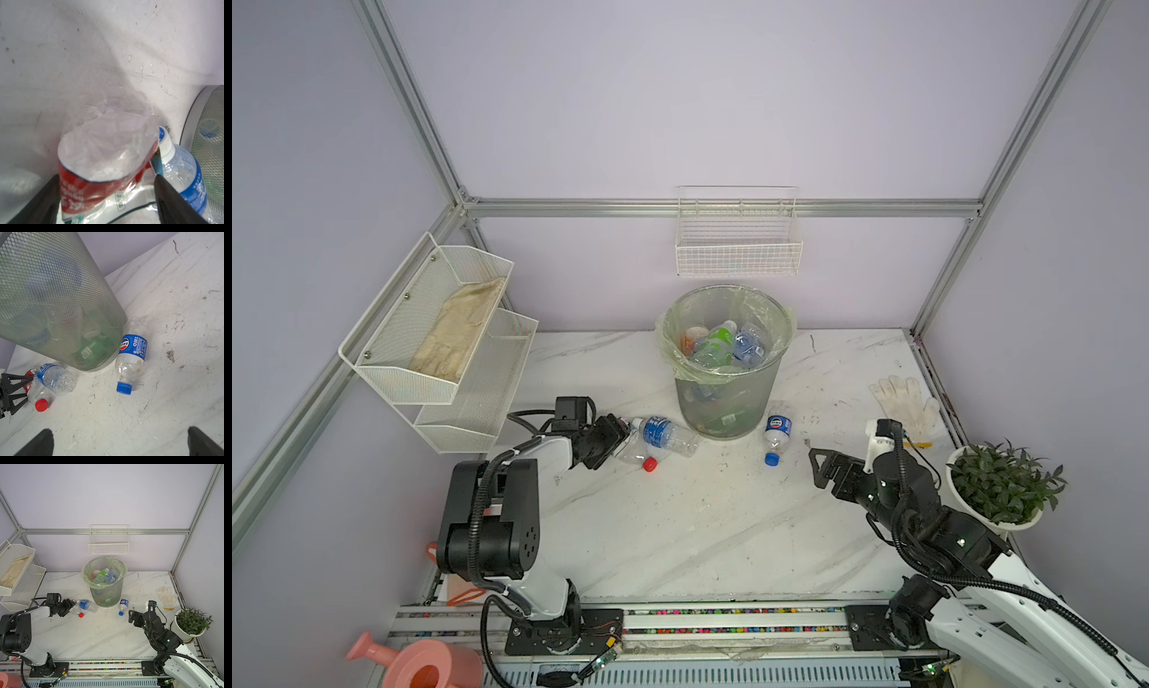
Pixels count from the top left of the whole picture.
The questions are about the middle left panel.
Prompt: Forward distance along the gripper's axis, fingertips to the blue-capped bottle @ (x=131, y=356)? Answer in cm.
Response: 18.8 cm from the fingertips.

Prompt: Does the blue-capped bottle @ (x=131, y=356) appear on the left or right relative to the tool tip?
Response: I'd say right.

